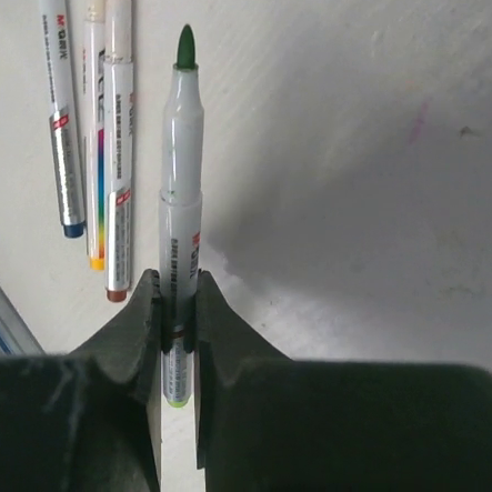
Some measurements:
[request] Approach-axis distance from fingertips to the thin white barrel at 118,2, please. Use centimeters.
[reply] The approach-axis offset between the TCP and the thin white barrel at 118,2 is 5.8 cm.
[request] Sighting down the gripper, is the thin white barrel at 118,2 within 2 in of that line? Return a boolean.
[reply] false
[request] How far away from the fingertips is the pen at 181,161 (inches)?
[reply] Measured at the fingertips, my distance to the pen at 181,161 is 2.5 in.
